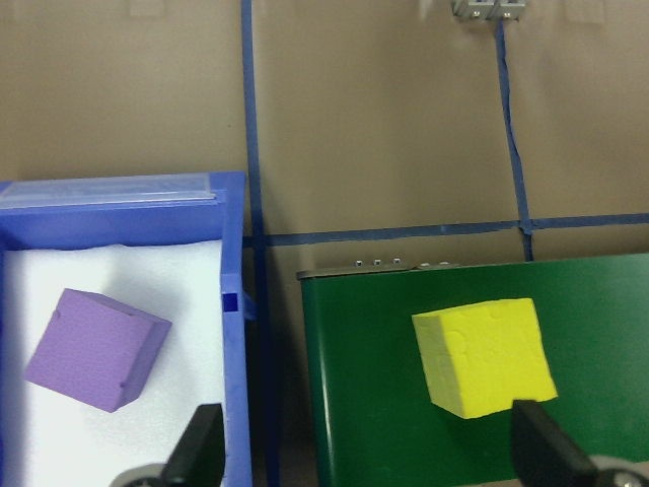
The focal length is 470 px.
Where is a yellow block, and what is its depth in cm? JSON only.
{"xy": [483, 357], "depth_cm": 28.6}
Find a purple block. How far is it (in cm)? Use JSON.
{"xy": [97, 349], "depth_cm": 30.0}
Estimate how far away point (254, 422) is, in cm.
37.9
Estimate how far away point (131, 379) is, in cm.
31.1
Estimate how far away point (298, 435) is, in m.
0.38
